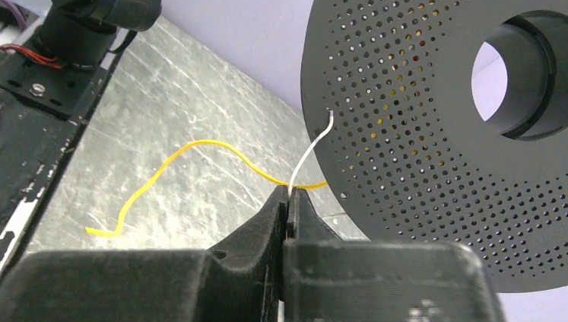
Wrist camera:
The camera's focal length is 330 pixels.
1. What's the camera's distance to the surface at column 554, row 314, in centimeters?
54.2 centimeters
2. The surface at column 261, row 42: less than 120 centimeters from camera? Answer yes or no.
yes
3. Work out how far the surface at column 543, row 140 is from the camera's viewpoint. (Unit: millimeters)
139 millimeters
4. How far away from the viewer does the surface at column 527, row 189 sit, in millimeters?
144 millimeters
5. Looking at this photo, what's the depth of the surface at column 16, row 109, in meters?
0.327 meters
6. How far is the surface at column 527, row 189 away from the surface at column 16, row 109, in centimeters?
41.5 centimeters
